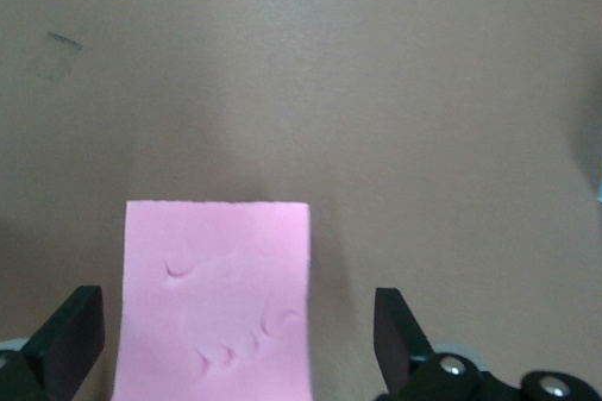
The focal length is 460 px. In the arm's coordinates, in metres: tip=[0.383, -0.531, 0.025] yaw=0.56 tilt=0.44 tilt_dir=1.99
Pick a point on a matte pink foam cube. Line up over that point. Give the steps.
Matte pink foam cube: at (213, 306)
Spot straight below the gripper: (238, 314)
Error right in the image ≈ -0.007 m
Error up in the image ≈ 0.002 m
Image right, in the arm's axes = (cos(yaw), sin(yaw)) = (cos(0.56), sin(0.56)) = (0.847, 0.531)
Image up, in the arm's axes = (-sin(yaw), cos(yaw)) = (-0.531, 0.847)
Move = error right · image right + error up · image up = -0.007 · (0.847, 0.531) + 0.002 · (-0.531, 0.847) = (-0.007, -0.002) m
Target = tip + move = (0.383, -0.531) + (-0.007, -0.002) = (0.376, -0.533) m
Distance to move = √((-0.007)² + (-0.002)²) = 0.007 m
Lined up before moving (within 0.02 m)? 0.007 < 0.02, so yes
